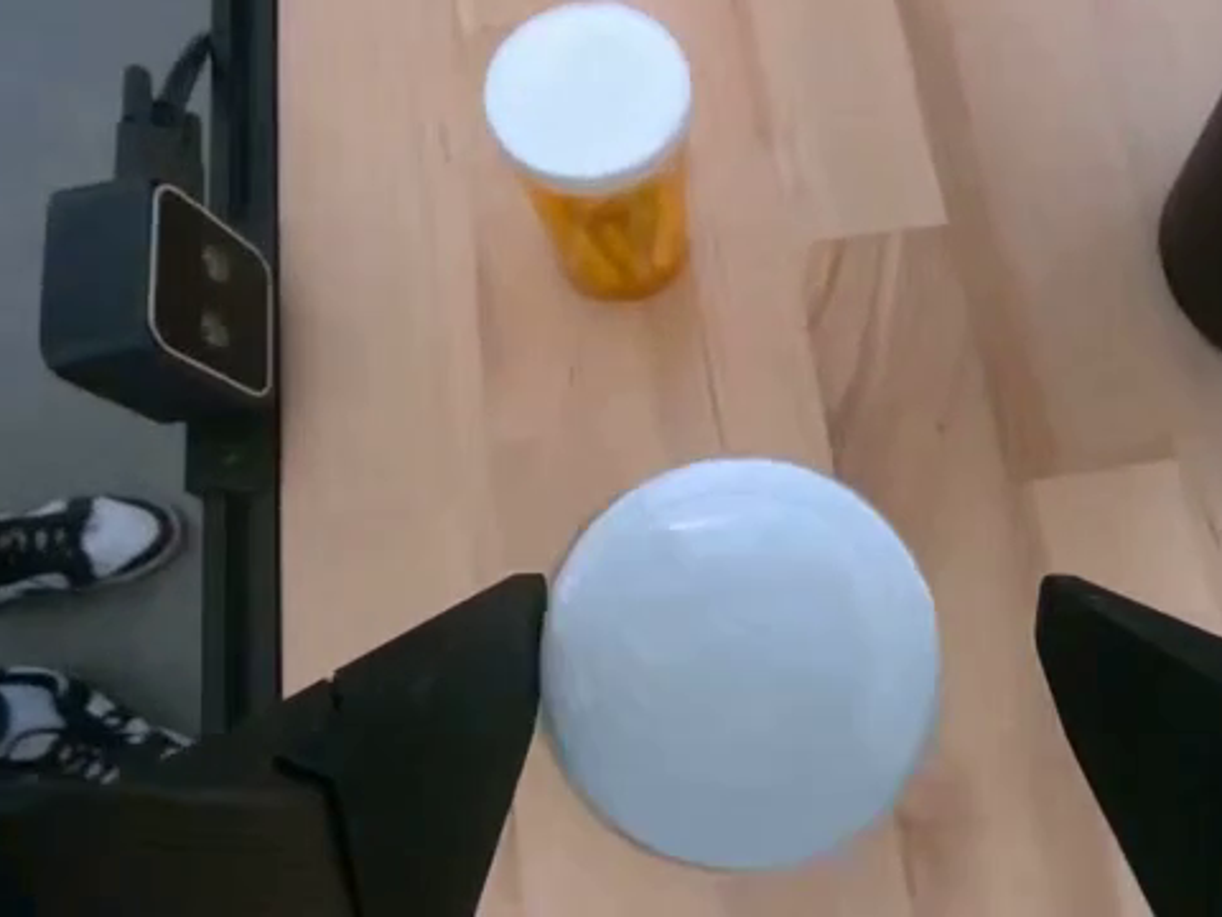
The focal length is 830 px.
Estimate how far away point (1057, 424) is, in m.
0.228
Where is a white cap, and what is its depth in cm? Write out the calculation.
Pixel: (586, 98)
Opposite edges: (484, 98), (691, 98)
Span in the image = 691 - 484 = 207 px
Physical span ≈ 4.4 cm
Depth = focal length × physical span / span in the image = 830 × 4.4 / 207 = 17.6 cm
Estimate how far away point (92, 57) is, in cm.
125.3
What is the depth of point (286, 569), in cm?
21.9
